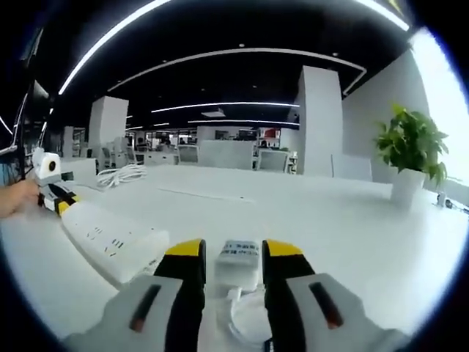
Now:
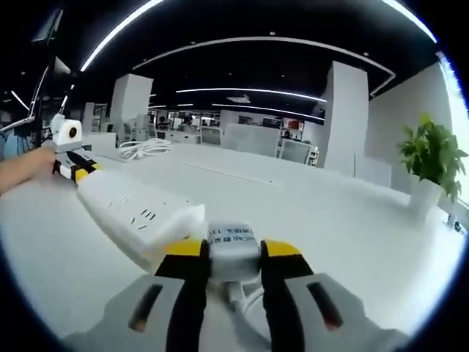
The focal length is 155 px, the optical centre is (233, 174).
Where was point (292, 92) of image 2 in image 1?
[265, 102]
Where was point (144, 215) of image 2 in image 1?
[114, 244]
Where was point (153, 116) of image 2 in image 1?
[131, 138]
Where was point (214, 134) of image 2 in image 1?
[191, 152]
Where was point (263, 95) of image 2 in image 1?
[237, 107]
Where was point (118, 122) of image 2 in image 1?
[96, 146]
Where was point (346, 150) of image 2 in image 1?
[325, 151]
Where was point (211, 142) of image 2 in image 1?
[189, 160]
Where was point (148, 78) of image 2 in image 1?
[123, 100]
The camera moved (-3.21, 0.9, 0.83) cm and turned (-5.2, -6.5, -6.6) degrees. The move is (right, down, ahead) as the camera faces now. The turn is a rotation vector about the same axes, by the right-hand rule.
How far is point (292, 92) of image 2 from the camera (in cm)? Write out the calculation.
In image 1: (265, 102)
Lens distortion: too large to triangulate
Depth by eye ≈ 386.8 cm
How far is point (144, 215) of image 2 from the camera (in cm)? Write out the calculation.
In image 1: (114, 244)
Lens distortion: too large to triangulate
Depth by eye ≈ 11.9 cm
